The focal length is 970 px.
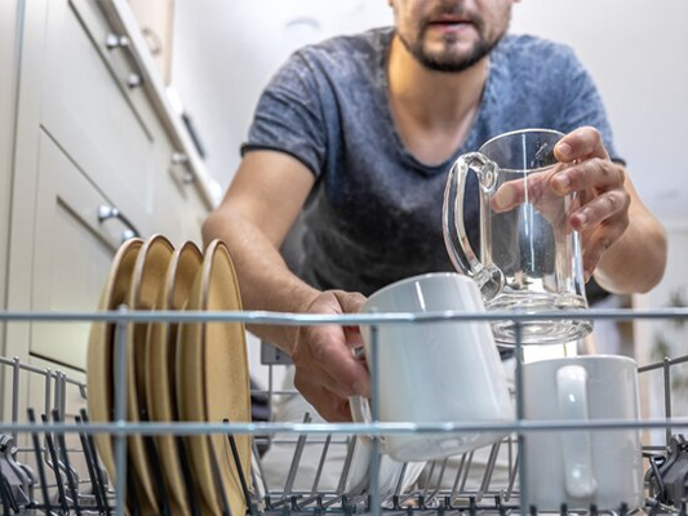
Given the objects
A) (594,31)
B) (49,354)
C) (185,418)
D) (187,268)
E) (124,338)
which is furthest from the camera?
(594,31)

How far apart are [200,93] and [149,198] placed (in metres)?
2.31

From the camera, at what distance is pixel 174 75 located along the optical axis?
3.22 meters

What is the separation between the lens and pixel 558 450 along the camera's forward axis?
18.7 inches

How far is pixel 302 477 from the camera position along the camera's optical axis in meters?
1.08

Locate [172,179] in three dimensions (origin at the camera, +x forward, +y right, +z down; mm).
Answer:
(2005, -355, -162)

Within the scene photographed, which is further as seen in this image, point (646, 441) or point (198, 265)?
point (646, 441)

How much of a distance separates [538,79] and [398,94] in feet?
0.58

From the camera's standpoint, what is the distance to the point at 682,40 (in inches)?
165

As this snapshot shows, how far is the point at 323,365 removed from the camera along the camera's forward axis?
0.47 meters

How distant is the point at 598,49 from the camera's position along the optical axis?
4297 mm

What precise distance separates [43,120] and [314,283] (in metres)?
0.50

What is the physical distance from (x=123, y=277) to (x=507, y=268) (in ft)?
0.86

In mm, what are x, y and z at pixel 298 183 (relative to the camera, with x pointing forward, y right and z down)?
(1099, -51, -84)

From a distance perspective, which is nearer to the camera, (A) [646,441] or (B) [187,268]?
(B) [187,268]

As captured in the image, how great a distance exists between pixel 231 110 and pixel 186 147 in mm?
2759

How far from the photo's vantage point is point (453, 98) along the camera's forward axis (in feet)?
3.90

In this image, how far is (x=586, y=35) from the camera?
4.15m

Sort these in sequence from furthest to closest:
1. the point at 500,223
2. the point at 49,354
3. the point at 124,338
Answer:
the point at 49,354 → the point at 500,223 → the point at 124,338

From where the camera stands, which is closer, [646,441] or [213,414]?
[213,414]

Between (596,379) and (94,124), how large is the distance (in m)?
0.96

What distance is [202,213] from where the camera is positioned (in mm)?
2587

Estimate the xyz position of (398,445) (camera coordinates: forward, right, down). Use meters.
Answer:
(0.43, 0.02, 0.08)
